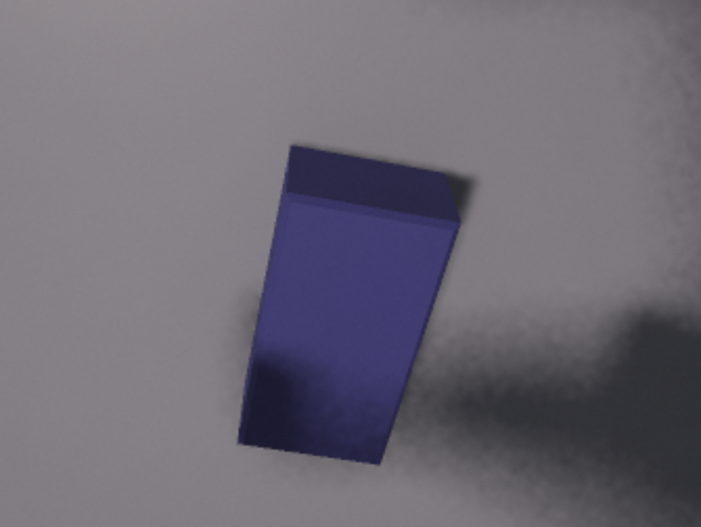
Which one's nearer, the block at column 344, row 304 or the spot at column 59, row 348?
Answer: the block at column 344, row 304
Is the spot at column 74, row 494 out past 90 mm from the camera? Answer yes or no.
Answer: yes
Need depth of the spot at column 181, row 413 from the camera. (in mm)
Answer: 174 mm
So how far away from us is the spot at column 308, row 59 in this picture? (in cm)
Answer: 13.3 cm
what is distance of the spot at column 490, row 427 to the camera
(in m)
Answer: 0.179 m
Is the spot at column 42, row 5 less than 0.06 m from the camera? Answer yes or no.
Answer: no
